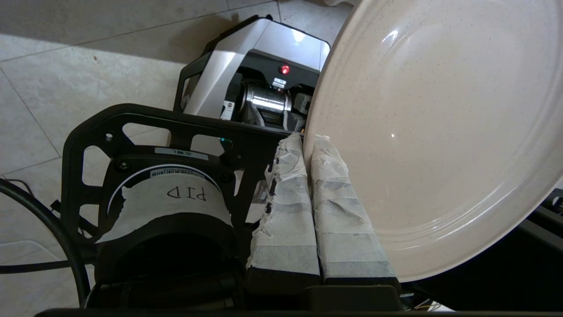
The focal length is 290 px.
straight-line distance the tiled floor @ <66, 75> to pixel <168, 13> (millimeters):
387
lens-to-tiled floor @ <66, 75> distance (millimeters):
915
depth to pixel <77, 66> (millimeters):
913
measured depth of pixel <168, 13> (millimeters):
933
